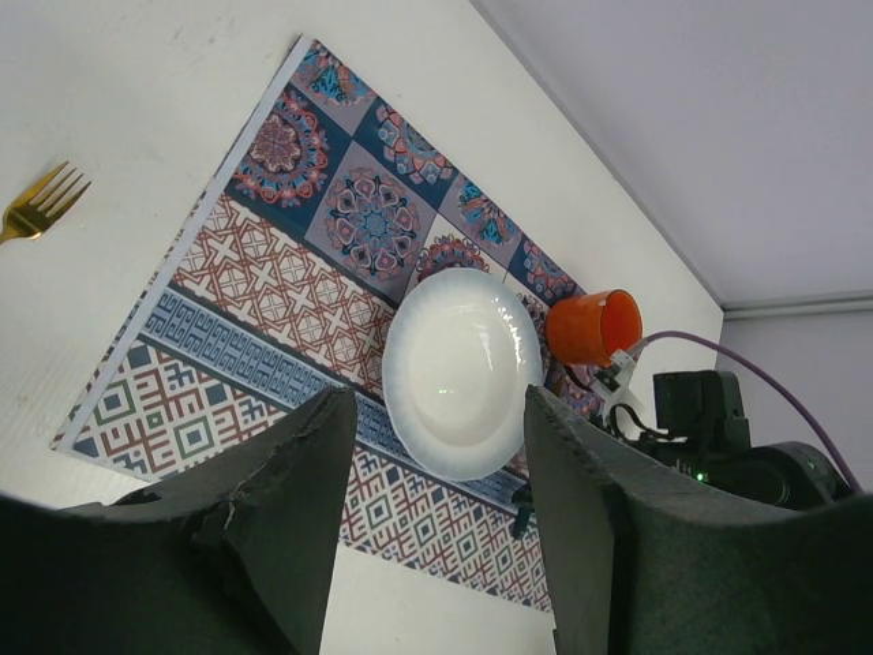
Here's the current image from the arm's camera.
**Question:** Turn the image a quarter turn anticlockwise: which of the orange cup at 592,326 or the green-handled gold fork at 47,201 is then nearer the left-hand edge?
[1] the orange cup
[2] the green-handled gold fork
**Answer:** [2]

**Question:** Which way, right or left in the image, would the green-handled gold fork at 47,201 be shoved if the orange cup at 592,326 were pushed straight into it?
[1] left
[2] right
**Answer:** [1]

**Question:** Would nudging the green-handled gold fork at 47,201 rightward in the camera's view give it more room from the orange cup at 592,326?
[1] no
[2] yes
**Answer:** [1]

